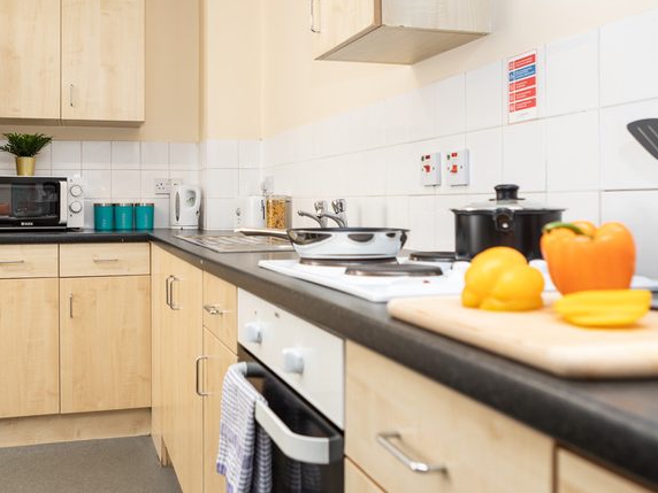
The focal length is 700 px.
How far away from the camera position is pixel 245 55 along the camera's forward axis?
141 inches

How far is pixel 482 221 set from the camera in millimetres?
1340

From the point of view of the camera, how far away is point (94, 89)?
3279 mm

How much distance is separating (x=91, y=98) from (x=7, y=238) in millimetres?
833

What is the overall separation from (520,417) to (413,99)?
1.59 m

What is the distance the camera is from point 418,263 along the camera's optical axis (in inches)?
55.1

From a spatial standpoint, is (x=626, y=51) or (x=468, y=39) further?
(x=468, y=39)

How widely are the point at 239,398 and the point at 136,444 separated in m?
2.01

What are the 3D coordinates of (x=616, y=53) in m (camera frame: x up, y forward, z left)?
(0.35, 1.33, -0.52)

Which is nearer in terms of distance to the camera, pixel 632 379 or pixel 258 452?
pixel 632 379

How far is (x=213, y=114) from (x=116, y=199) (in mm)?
693

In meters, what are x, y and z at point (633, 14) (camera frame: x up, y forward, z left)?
(0.41, 1.30, -0.54)

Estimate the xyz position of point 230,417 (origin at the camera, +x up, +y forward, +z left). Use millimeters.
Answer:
(-319, 1294, 184)

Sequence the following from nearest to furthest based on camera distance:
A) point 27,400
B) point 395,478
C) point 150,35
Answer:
point 395,478 → point 27,400 → point 150,35

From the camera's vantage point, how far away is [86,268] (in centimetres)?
300

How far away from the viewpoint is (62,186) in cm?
316

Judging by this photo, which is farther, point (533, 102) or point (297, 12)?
point (297, 12)

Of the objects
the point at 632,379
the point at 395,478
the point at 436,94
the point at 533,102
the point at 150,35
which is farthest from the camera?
the point at 150,35

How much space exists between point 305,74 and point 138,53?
93cm

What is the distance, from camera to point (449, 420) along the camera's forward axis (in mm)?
679

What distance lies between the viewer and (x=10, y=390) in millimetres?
2899

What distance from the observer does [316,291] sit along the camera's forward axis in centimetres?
106

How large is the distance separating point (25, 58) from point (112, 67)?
0.40m
